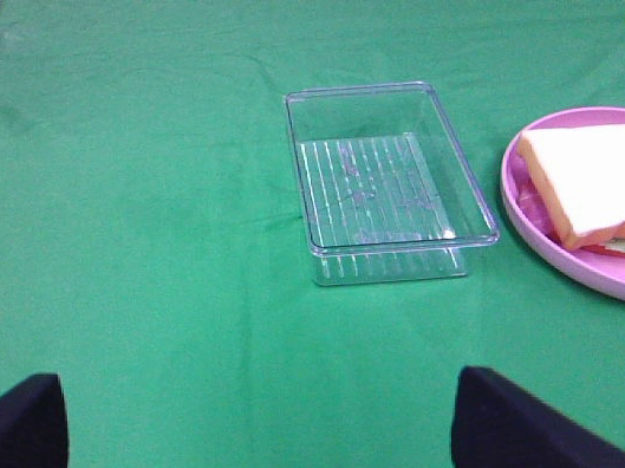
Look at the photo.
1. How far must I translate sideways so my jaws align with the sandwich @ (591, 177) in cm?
right: 26.1cm
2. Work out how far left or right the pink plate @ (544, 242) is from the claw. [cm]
right: 21.6cm
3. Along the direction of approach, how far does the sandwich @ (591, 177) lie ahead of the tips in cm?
33.9cm
